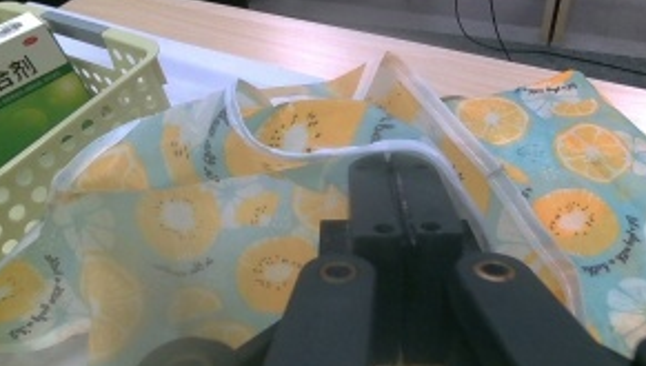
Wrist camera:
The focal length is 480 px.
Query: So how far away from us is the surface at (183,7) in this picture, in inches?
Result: 22 inches
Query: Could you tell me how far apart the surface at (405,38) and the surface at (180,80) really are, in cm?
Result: 125 centimeters
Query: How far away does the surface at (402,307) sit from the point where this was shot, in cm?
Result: 8 centimeters
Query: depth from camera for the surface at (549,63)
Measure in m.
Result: 1.37 meters
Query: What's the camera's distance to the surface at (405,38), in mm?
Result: 1568 millimeters
